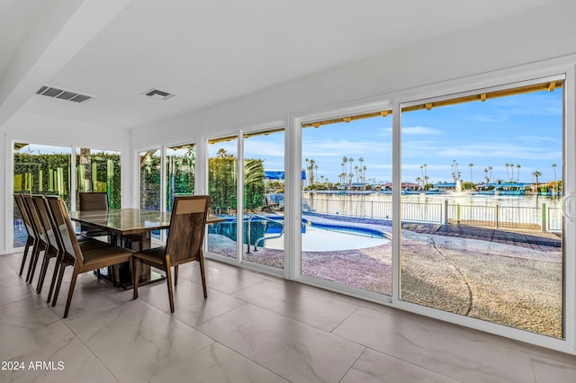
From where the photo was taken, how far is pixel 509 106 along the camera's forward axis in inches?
94.9

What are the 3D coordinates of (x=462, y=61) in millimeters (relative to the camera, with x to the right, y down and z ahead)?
(1502, -1121, 2480)

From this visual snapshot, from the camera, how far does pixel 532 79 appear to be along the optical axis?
2.25 m

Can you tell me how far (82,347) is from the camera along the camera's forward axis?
82.7 inches

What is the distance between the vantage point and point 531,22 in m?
2.19

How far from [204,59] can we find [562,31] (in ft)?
9.95

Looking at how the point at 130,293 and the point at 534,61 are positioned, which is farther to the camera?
the point at 130,293

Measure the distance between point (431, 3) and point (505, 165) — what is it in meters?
1.43

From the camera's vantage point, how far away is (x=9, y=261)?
449cm

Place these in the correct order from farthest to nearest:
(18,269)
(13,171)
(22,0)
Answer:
(13,171) → (18,269) → (22,0)

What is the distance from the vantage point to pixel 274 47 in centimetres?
277

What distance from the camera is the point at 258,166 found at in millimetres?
4309

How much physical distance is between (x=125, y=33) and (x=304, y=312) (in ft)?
9.75

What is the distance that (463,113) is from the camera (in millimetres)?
2617

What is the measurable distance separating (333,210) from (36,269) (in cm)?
418

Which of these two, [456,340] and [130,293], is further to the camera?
[130,293]

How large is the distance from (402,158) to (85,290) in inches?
147

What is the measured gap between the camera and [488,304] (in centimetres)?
248

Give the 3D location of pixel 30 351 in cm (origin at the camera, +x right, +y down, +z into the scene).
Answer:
(-183, 114, 204)

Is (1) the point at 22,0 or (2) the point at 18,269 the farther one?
(2) the point at 18,269

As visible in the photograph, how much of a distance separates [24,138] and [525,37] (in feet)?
23.4

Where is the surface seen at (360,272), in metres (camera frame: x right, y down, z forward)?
(0.89, 1.00, 3.54)

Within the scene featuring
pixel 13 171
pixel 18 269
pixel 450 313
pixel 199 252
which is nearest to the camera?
pixel 450 313
